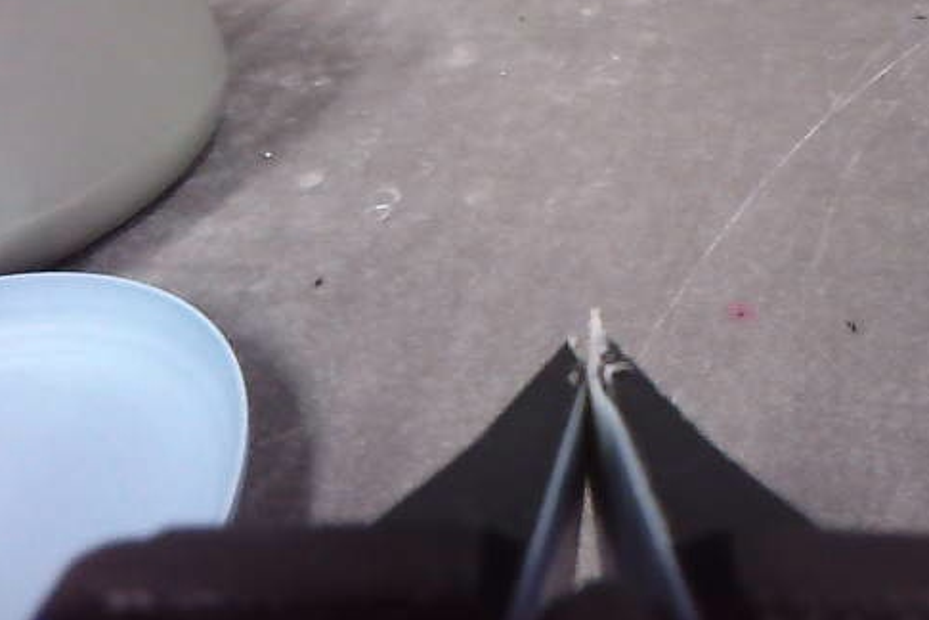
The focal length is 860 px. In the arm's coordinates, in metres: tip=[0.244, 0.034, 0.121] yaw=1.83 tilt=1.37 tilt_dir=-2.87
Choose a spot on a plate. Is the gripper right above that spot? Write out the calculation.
Plate: pixel (106, 418)
Spot straight below the gripper: below the picture
Offset right in the picture ≈ -0.155 m
Offset up in the picture ≈ 0.092 m
Picture right, in the arm's axes = (cos(yaw), sin(yaw)) = (cos(1.83), sin(1.83)) = (-0.256, 0.967)
Picture up, in the arm's axes = (-sin(yaw), cos(yaw)) = (-0.967, -0.256)
Move = offset right * picture right + offset up * picture up = -0.155 * (-0.256, 0.967) + 0.092 * (-0.967, -0.256) = (-0.049, -0.173) m
New position = tip + move = (0.244, 0.034) + (-0.049, -0.173) = (0.195, -0.139) m
Length of the move = sqrt((-0.049)^2 + (-0.173)^2) = 0.180 m
Lined up (within 0.02 m)? 0.180 >= 0.02, so no
